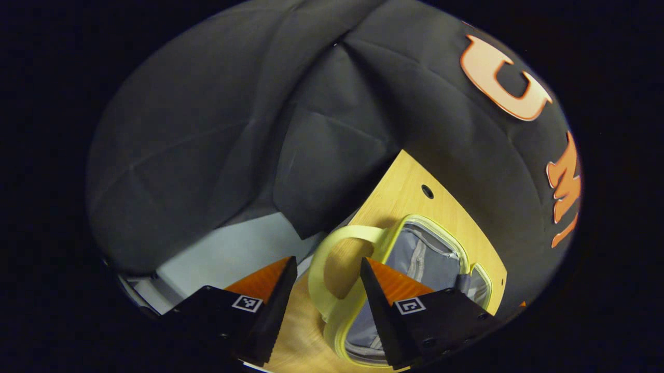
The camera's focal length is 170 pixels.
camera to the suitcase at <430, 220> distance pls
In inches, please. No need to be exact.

11 in

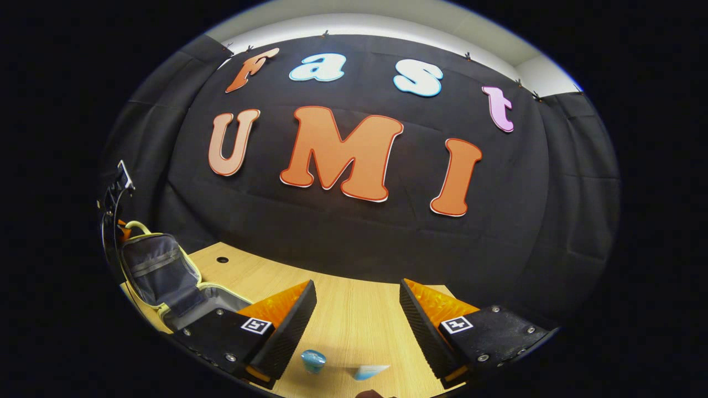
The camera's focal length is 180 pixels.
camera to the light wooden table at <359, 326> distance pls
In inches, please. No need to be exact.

15 in

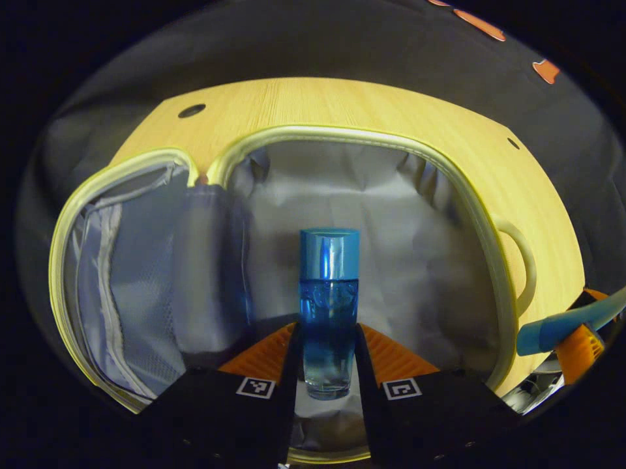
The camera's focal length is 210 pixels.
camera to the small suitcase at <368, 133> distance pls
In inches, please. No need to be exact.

7 in

